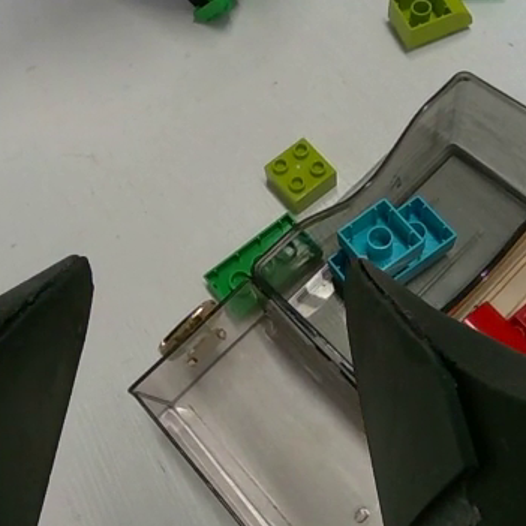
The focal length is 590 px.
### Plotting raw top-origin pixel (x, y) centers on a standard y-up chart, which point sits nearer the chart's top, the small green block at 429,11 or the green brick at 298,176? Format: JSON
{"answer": "the green brick"}

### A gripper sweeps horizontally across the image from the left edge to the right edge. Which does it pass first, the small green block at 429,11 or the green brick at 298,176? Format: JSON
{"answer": "the green brick"}

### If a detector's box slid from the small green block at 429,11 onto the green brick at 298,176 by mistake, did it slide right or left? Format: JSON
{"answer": "left"}

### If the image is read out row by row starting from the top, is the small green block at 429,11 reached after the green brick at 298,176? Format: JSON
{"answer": "no"}

